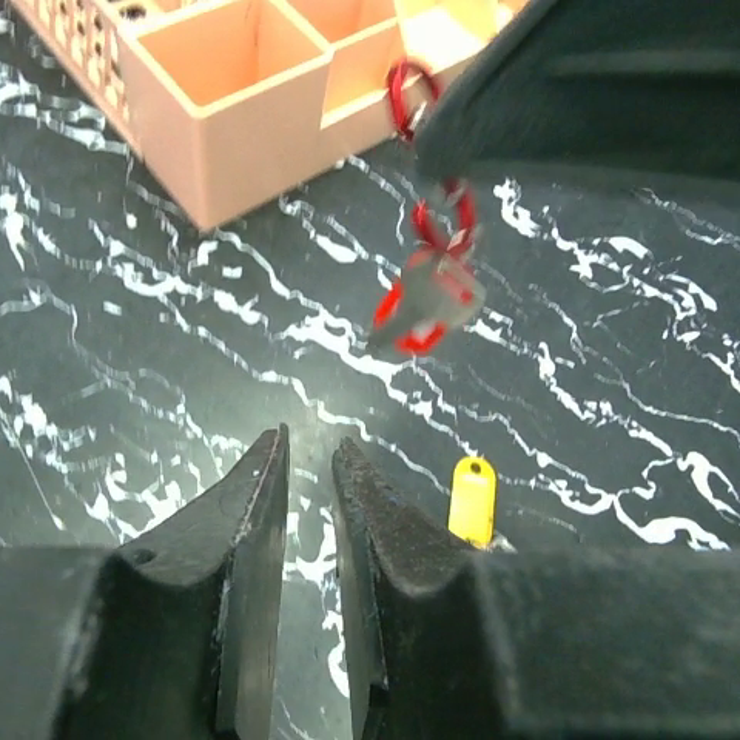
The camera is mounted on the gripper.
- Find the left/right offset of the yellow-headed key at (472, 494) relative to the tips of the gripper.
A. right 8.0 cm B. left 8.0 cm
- A.
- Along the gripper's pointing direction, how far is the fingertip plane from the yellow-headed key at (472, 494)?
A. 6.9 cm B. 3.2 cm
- A.
